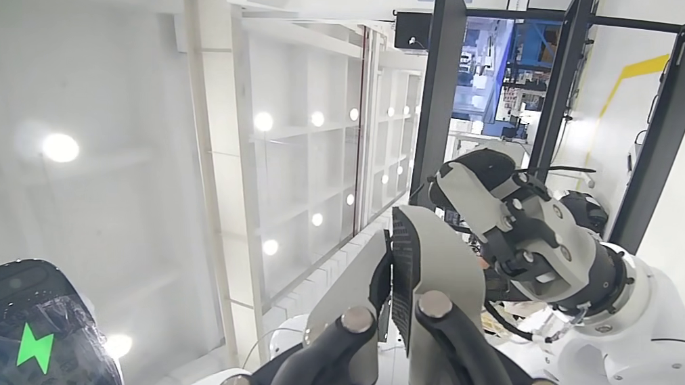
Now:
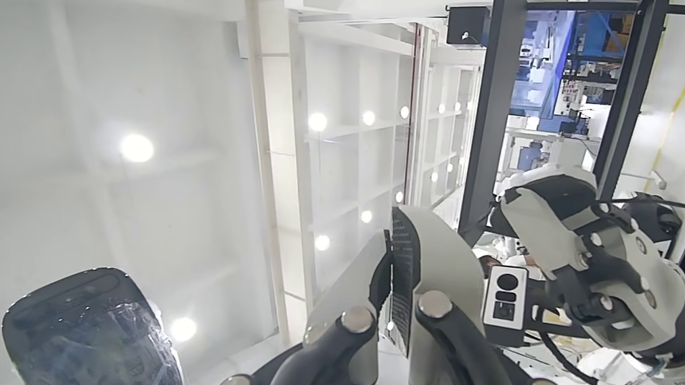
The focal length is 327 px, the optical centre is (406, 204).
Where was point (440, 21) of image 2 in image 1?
[388, 26]
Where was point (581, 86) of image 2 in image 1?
[519, 94]
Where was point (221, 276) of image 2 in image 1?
[157, 287]
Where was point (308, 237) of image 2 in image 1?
[255, 241]
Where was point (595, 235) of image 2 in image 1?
[516, 200]
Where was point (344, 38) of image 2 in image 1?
[291, 36]
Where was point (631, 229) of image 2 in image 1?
[548, 197]
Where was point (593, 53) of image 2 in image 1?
[530, 63]
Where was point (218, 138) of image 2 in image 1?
[152, 138]
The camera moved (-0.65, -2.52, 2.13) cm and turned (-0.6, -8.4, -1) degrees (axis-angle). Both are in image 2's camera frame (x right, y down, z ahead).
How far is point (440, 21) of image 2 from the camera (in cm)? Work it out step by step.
Same point in image 1: (388, 26)
Lens distortion: small
With the camera's turn undone = (388, 26) rotated by (0.6, 8.4, 1) degrees = (439, 21)
Shift in x = 439 - 440 = -1 px, too small to triangulate
Estimated depth ≈ 361.9 cm
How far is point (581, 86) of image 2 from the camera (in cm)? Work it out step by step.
Same point in image 1: (519, 94)
Lens distortion: small
With the camera's turn undone = (519, 94) rotated by (0.6, 8.4, 1) degrees = (579, 85)
Shift in x = 579 - 581 = -2 px, too small to triangulate
Estimated depth ≈ 344.3 cm
